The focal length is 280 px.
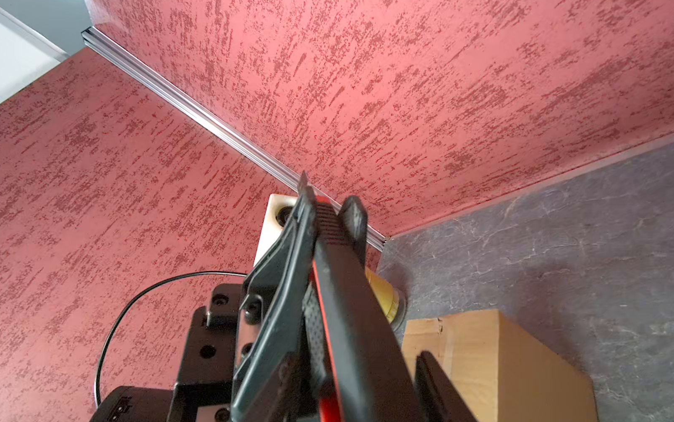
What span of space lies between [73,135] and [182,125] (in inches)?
8.69

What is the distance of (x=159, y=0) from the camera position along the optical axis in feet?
1.851

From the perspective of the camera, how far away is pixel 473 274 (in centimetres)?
53.0

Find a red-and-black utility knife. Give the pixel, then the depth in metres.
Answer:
[347, 311], 0.073 metres

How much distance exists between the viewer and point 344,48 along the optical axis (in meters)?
0.475

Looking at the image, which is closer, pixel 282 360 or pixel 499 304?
pixel 282 360

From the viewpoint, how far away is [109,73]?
0.740 metres

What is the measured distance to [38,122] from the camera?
25.79 inches

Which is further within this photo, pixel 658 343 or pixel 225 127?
pixel 225 127

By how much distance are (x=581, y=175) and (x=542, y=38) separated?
22.4cm

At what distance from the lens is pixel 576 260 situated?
0.381 meters

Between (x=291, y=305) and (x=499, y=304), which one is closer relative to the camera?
(x=291, y=305)

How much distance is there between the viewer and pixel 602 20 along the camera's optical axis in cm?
31.2

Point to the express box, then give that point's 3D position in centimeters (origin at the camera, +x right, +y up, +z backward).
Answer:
(499, 377), at (13.9, -13.2, -23.5)

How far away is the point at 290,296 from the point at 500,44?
1.433 feet

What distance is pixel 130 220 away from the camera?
2.240 ft

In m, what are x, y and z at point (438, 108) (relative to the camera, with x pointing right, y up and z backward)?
(0.181, 0.170, -0.488)

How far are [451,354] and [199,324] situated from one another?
0.245 meters

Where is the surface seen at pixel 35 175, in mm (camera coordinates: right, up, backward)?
(-629, 71, -630)
